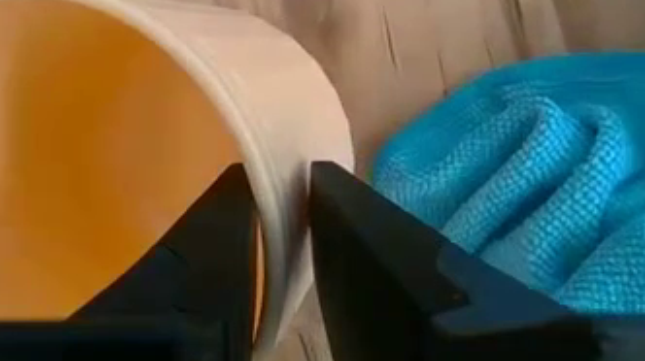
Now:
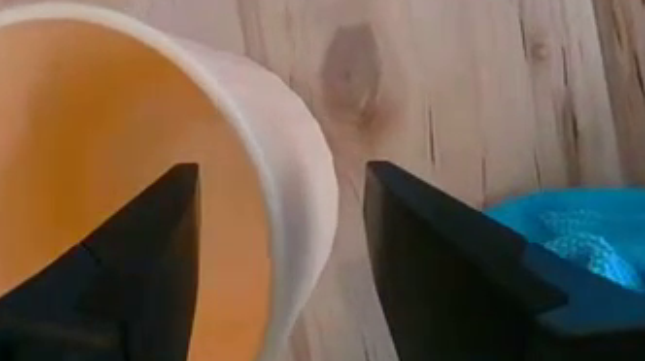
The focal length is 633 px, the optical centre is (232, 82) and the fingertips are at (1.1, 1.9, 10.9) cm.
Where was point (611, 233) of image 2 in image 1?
[556, 94]
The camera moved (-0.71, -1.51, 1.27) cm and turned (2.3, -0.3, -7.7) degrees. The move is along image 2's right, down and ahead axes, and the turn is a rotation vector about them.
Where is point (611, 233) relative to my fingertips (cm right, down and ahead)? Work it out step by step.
In image 1: (556, 94)
Lens distortion: small
Without the rotation = (556, 94) rotated by (-2.3, 0.3, 7.7) degrees = (555, 163)
Shift in y = 163 - 233 = -70 px
Pixels from centre = 163 - 82 = 81 px
Depth = (focal length * move down - pixels from centre * move ahead) / shift = (633 * (-1.51) - 81 * 1.27) / (-70) = (-955.83 - 102.87) / (-70) = -1058.7 / (-70) = 15.1 cm
Right of the camera = (x - centre x) * depth / focal length = (611 - 232) * 15.1 / 633 = 9.0 cm
Down from the camera = (y - centre y) * depth / focal length = (233 - 82) * 15.1 / 633 = 3.6 cm
Offset = (right, down, depth) - fingertips = (9.0, 3.6, 15.1) - (1.1, 1.9, 10.9) = (7.9, 1.7, 4.2) cm
Would the fingertips close on that exact spot? no
